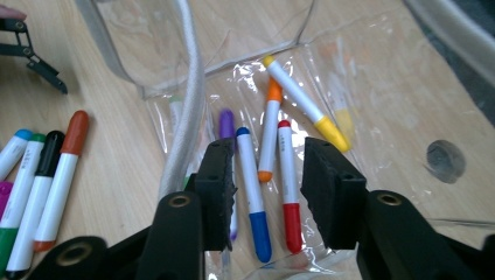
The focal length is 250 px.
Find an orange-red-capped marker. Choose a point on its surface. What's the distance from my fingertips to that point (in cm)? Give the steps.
Where the fingertips would meet: at (267, 154), depth ≈ 11.2 cm
Orange-red-capped marker: at (46, 236), depth ≈ 22.6 cm
Forward = object depth − fingertip depth = 22.6 − 11.2 = 11.4 cm
Right of the fingertips ≈ -18.9 cm
Down from the fingertips ≈ 8.0 cm
Straight-line distance = √(forward² + right² + down²) = √(11.4² + (-18.9)² + 8.0²) = 23.5 cm
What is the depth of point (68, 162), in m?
0.243
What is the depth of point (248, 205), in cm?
26.2
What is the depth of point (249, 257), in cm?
25.0
